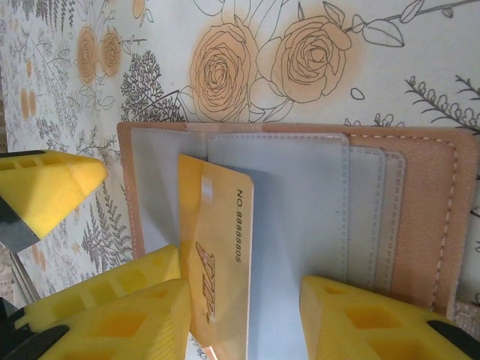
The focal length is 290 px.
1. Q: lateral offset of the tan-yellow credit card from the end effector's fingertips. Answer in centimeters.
Roughly 1.1 centimeters left for the tan-yellow credit card.
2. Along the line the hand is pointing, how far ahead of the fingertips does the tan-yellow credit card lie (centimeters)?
2.9 centimeters more.
